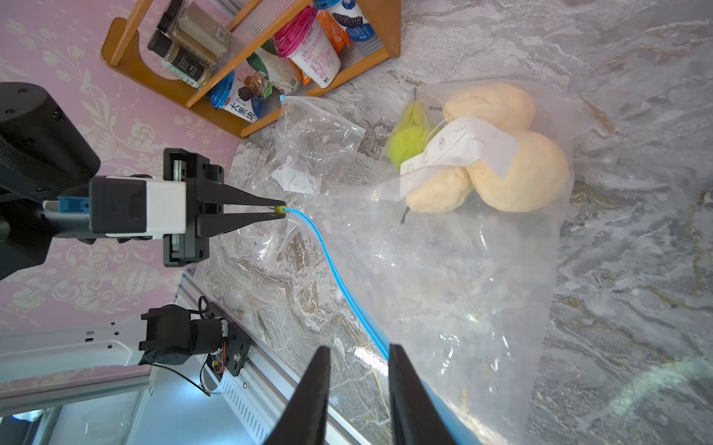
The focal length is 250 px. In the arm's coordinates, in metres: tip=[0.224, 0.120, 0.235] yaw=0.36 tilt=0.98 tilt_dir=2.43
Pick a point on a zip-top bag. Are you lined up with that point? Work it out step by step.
Zip-top bag: pixel (462, 288)
Where the gripper would land if it went straight down: (478, 334)
Offset right in the image ≈ -0.012 m
Offset up in the image ≈ 0.045 m
Image right, in the arm's axes = (cos(yaw), sin(yaw)) = (cos(0.36), sin(0.36)) = (0.936, 0.352)
Image up, in the arm's axes = (-sin(yaw), cos(yaw)) = (-0.352, 0.936)
Move = offset right * image right + offset up * image up = -0.012 * (0.936, 0.352) + 0.045 * (-0.352, 0.936) = (-0.027, 0.038) m
Goal = tip + move = (0.224, 0.120) + (-0.027, 0.038) = (0.197, 0.158) m
Distance to move = sqrt((-0.027)^2 + 0.038^2) = 0.047 m
Lined up (within 0.02 m)? 0.047 >= 0.02, so no
